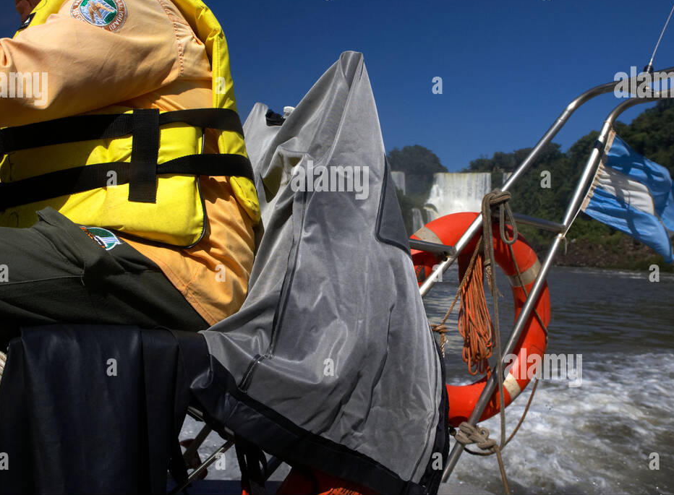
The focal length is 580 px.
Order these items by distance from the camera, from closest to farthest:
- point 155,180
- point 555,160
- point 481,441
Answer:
point 155,180 → point 481,441 → point 555,160

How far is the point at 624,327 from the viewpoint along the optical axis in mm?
11019

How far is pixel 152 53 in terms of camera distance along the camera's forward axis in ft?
4.43

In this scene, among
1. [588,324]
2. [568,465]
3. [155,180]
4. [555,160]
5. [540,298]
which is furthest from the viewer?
[555,160]

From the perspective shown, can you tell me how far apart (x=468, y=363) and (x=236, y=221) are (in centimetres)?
133

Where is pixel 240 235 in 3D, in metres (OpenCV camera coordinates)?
(-0.25, -0.03, 1.50)

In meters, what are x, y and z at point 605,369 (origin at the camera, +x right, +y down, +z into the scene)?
(3.07, 1.39, 6.75)

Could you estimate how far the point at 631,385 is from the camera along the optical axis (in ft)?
19.8

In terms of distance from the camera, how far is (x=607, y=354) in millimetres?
7834

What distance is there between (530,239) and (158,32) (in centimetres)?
4480

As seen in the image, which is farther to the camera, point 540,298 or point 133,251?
point 540,298

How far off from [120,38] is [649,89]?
2.05 metres

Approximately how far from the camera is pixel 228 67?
1.54 m

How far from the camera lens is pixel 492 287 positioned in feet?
6.70

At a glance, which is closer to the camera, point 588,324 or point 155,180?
point 155,180

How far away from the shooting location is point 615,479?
3.87 metres

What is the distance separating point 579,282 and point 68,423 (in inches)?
1031

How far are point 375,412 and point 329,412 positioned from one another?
5.1 inches

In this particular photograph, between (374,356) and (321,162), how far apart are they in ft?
1.60

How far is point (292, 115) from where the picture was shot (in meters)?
1.60

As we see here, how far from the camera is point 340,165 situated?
1.45 metres

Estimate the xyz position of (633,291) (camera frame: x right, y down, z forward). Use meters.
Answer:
(10.31, 1.51, 20.40)

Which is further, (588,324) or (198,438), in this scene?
(588,324)
